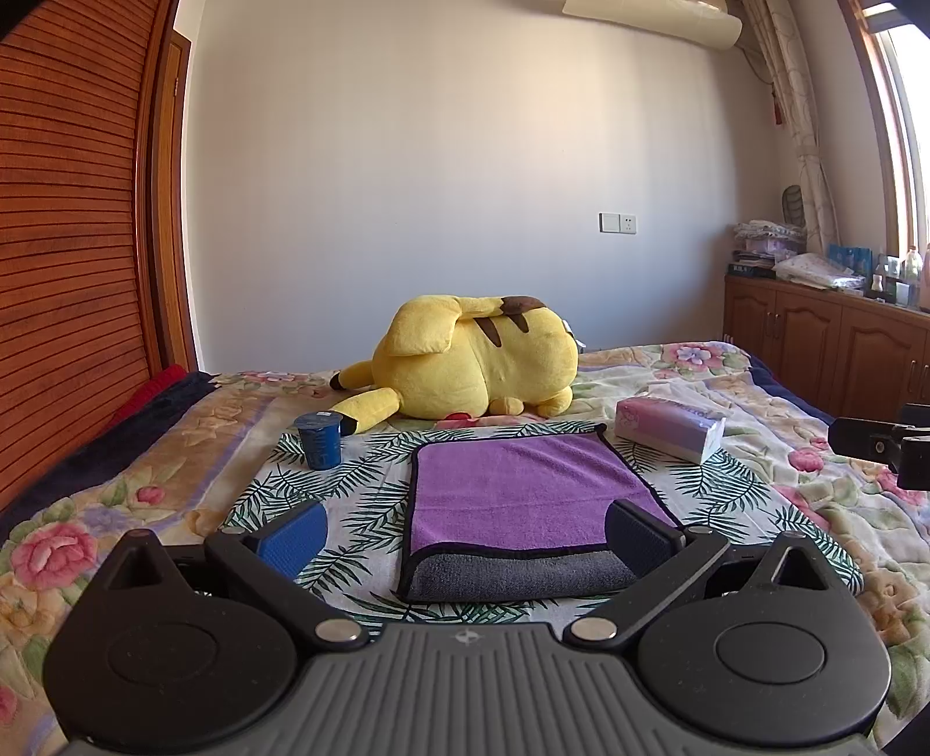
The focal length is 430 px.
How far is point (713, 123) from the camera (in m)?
1.451
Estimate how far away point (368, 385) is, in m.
0.872
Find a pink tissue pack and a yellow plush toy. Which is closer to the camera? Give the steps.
Pink tissue pack: at (683, 431), depth ≈ 52.8 cm
Yellow plush toy: at (447, 355), depth ≈ 72.1 cm
Depths: 52.8 < 72.1
Closer: pink tissue pack
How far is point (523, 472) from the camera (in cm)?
52.0
